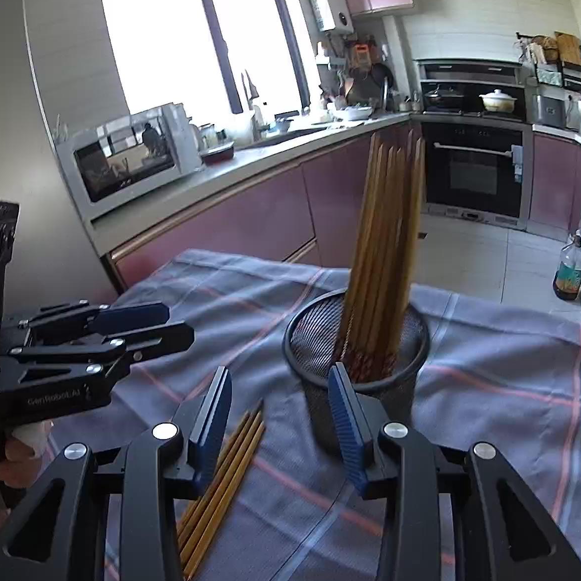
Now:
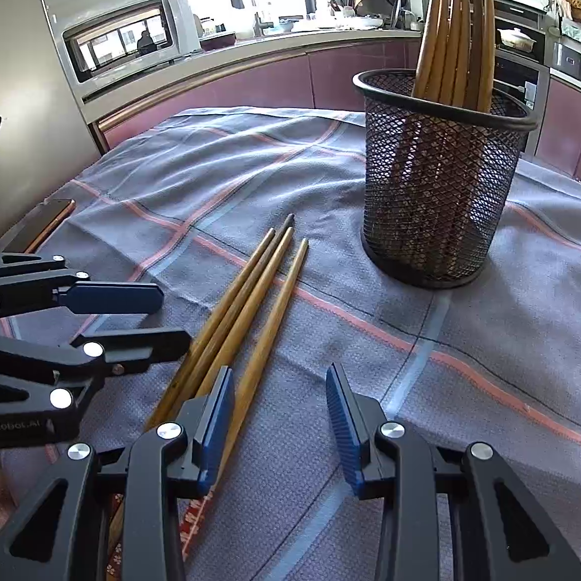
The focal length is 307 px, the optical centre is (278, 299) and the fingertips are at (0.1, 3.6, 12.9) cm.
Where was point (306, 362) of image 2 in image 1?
[261, 512]
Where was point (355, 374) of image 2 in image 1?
[290, 521]
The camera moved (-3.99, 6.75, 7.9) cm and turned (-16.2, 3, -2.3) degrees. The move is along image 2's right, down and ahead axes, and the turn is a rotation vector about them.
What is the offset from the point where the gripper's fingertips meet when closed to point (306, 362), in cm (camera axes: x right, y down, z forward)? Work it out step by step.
Same point in image 1: (261, 512)
Lens distortion: significant, but it mostly cancels in the depth
Without the rotation = (261, 512) rotated by (16.2, -3, 2.3) degrees = (242, 402)
Shift in x = 242 − 306 = -64 px
Pixels from centre = 242 − 278 = -36 px
Depth = (focal length × move right − pixels from centre × move ahead) / shift = (307 × (-3.99) − (-36) × 7.9) / (-64) = (-1224.93 − (-284.4)) / (-64) = -940.53 / (-64) = 14.7 cm
Right of the camera = (x − centre x) × depth / focal length = (306 − 278) × 14.7 / 307 = 1.3 cm
Down from the camera = (y − centre y) × depth / focal length = (362 − 299) × 14.7 / 307 = 3.0 cm
Offset = (right, down, depth) − fingertips = (1.3, 3.0, 14.7) − (0.1, 3.6, 12.9) = (1.2, -0.6, 1.8) cm
Is that point where the fingertips would close? no
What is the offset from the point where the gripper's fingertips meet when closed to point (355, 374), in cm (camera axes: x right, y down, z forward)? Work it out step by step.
Same point in image 1: (290, 521)
Lens distortion: significant, but it mostly cancels in the depth
Without the rotation = (290, 521) rotated by (16.2, -3, 2.3) degrees = (267, 409)
Shift in x = 267 − 355 = -88 px
Pixels from centre = 267 − 278 = -11 px
Depth = (focal length × move right − pixels from centre × move ahead) / shift = (307 × (-3.99) − (-11) × 7.9) / (-88) = (-1224.93 − (-86.9)) / (-88) = -1138.03 / (-88) = 12.9 cm
Right of the camera ≈ 3.4 cm
Down from the camera ≈ 3.3 cm
Offset = (right, down, depth) − fingertips = (3.4, 3.3, 12.9) − (0.1, 3.6, 12.9) = (3.3, -0.3, 0.0) cm
Is that point where the fingertips would close? maybe
